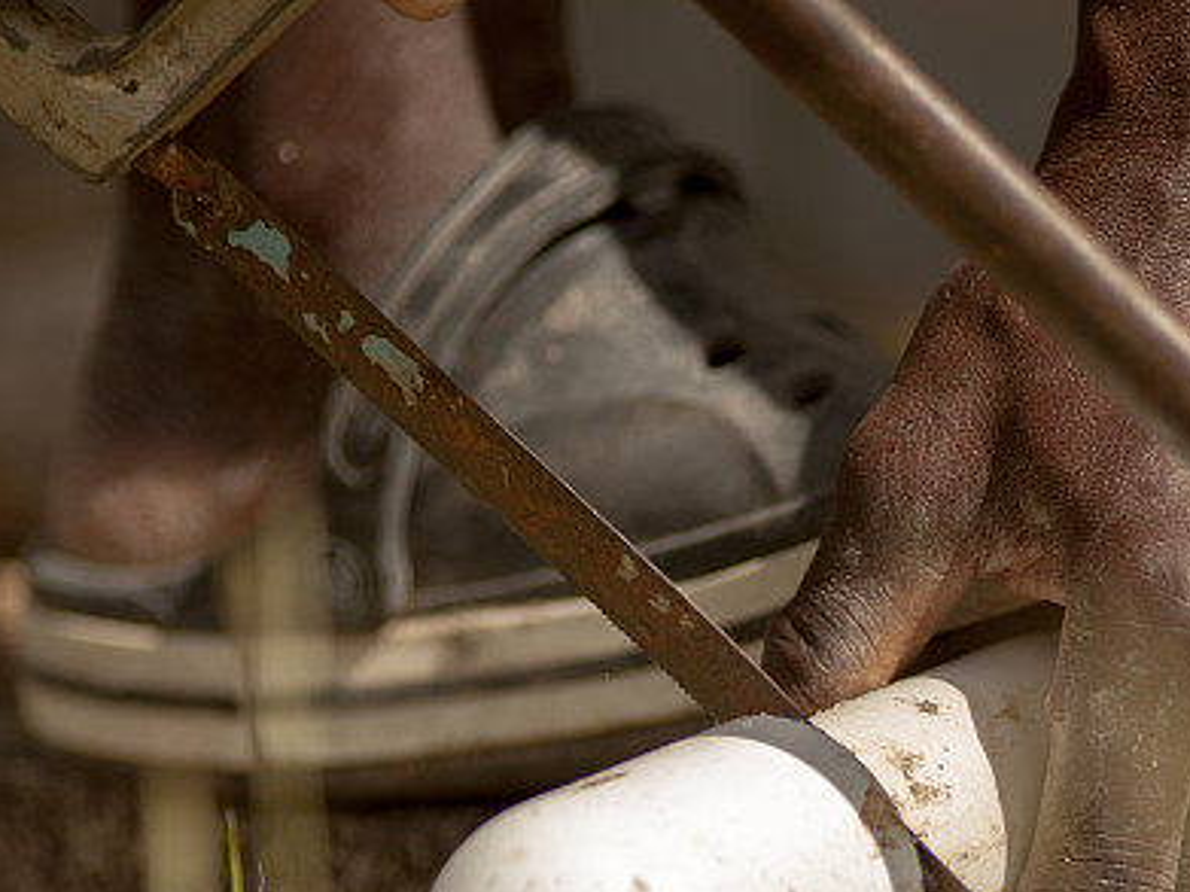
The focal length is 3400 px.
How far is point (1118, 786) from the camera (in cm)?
66.2
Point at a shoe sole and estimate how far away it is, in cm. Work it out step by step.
Pixel: (381, 689)
Opposite edges: (22, 713), (753, 653)
Size in pixels = √((753 - 22)² + (713 - 653)²) = 733 px
Real size ≈ 18.1 cm
Distance = focal length × real size / size in pixels = 3400 × 18.1 / 733 = 84.0 cm
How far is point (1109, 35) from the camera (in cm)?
71.3
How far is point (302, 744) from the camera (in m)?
0.850
